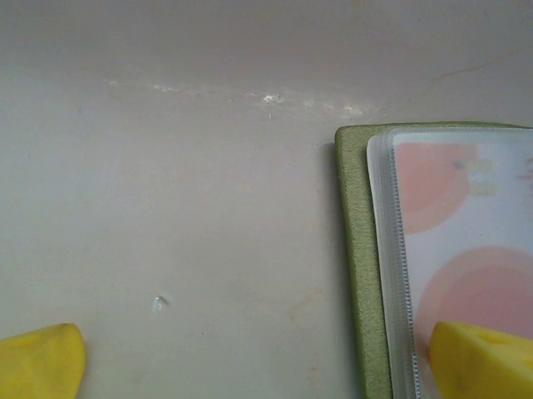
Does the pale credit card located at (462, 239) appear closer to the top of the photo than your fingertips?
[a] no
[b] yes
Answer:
[b] yes
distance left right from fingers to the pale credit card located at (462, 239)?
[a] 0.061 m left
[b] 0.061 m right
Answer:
[b] 0.061 m right
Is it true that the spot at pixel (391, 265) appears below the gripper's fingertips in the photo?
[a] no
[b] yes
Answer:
[a] no
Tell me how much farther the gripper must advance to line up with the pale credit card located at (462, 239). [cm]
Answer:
1.9 cm
